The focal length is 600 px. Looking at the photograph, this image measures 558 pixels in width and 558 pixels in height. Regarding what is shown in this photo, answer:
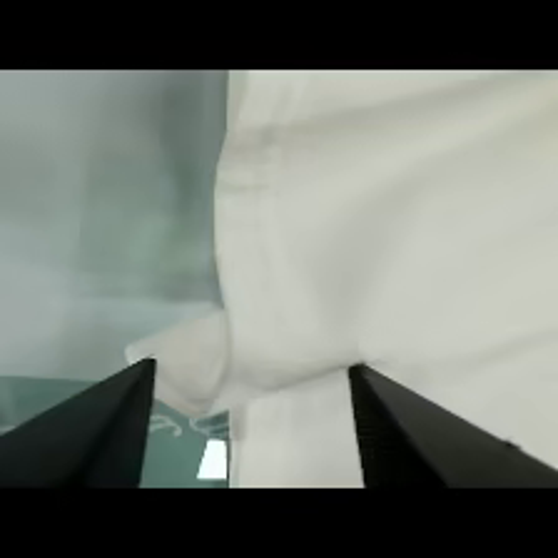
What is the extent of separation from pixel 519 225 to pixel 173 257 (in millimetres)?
153

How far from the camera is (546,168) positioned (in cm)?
25.4

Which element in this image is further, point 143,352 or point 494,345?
point 494,345

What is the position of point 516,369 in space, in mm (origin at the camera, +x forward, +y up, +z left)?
(295, -40, -127)

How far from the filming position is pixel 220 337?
0.227 m

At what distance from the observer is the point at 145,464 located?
23.6 centimetres

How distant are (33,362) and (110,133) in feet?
0.268

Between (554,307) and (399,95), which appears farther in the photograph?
(554,307)

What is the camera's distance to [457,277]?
0.846 ft

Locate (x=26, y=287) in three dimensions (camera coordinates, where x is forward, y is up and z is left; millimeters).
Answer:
(195, 0, 76)

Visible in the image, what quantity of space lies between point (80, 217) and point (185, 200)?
0.035 m

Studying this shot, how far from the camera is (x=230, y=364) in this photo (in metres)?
0.231

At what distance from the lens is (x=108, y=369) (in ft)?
0.707

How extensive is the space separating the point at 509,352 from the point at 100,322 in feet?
0.634

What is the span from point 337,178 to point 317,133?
19mm

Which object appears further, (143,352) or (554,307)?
(554,307)

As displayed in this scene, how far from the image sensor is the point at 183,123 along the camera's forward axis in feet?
0.638

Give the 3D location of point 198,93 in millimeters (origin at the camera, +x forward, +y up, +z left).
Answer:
(193, 63, 20)

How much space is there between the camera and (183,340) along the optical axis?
0.728 ft

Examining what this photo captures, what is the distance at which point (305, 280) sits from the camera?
0.230 meters

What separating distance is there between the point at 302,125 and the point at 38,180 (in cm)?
9.0
